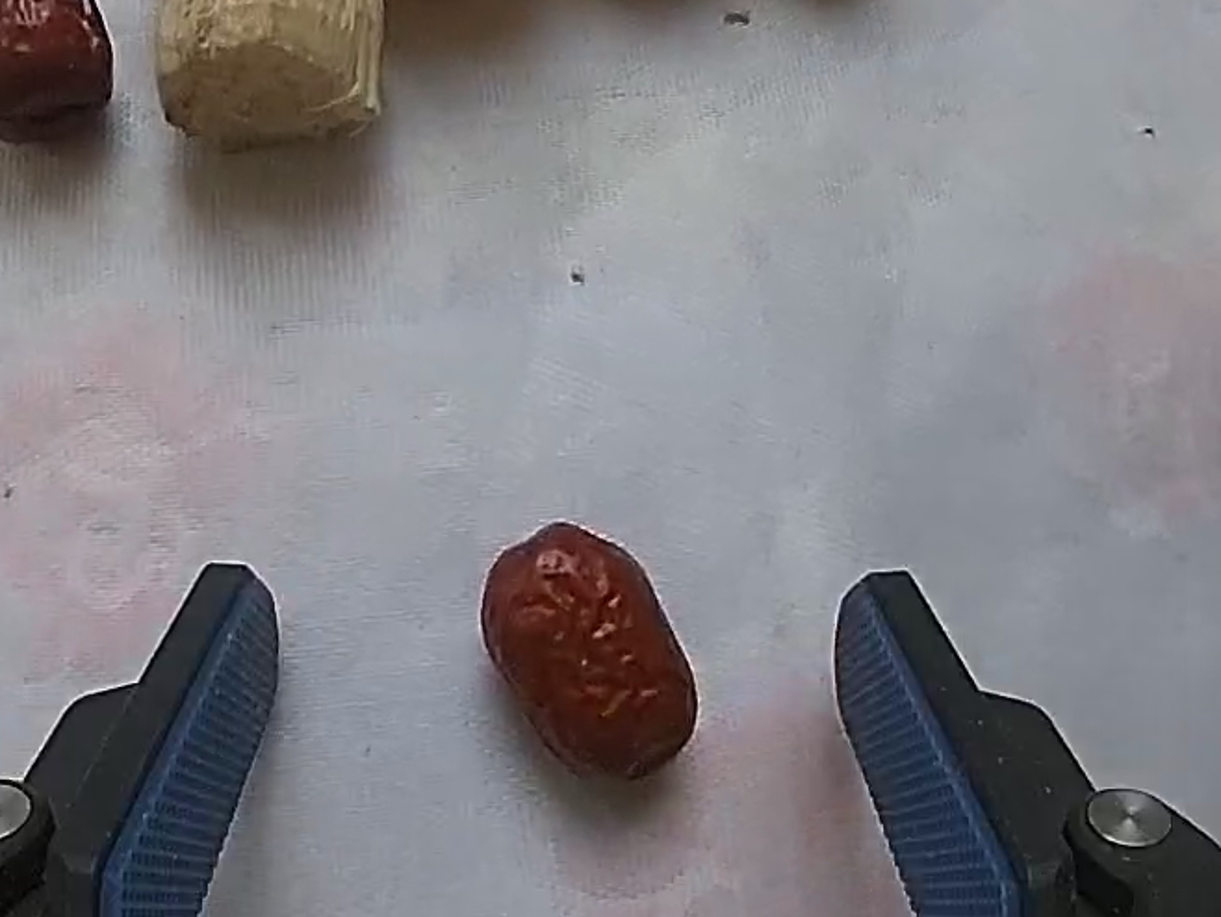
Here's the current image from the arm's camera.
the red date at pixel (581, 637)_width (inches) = 0.7
